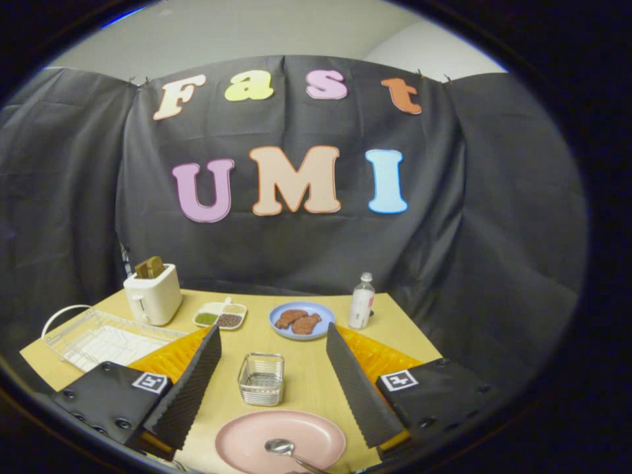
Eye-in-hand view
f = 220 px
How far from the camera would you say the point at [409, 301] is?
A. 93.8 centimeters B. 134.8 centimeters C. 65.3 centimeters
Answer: A
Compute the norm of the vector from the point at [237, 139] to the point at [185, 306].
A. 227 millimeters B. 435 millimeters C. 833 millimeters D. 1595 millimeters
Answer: C
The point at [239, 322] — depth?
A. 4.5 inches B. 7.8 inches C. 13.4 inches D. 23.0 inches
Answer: D
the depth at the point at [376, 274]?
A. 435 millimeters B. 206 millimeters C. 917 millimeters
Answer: C
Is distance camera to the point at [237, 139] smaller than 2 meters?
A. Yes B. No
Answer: A
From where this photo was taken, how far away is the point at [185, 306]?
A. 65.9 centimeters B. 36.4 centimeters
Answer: A
